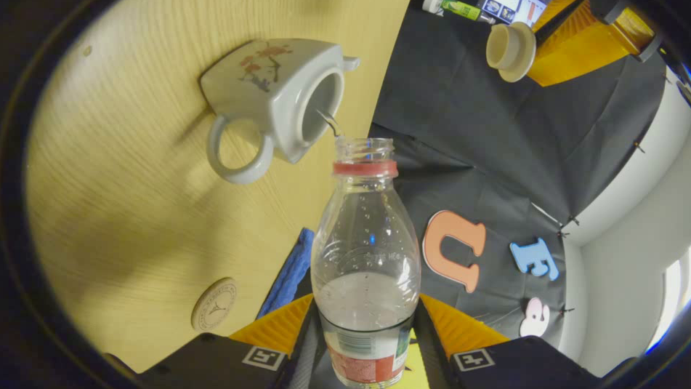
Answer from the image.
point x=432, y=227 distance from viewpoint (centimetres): 71.4
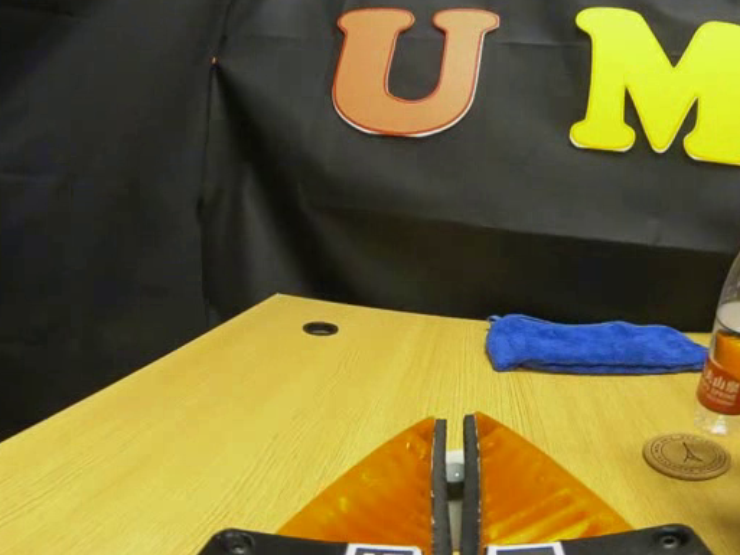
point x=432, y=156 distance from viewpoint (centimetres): 71.2
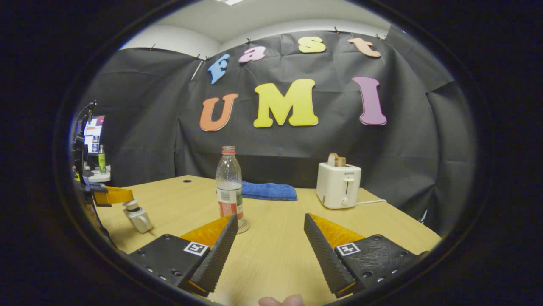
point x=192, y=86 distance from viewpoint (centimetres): 98.8
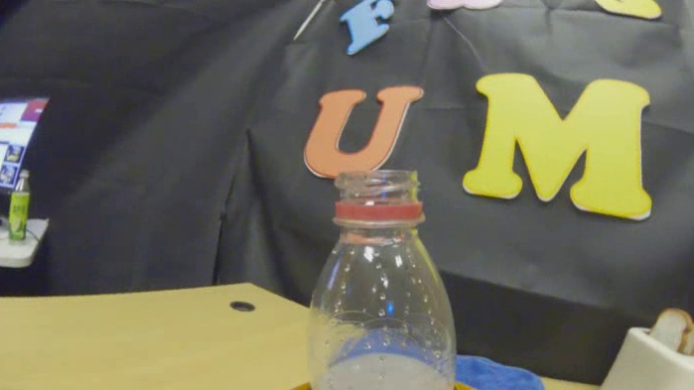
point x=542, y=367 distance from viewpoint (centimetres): 43.8
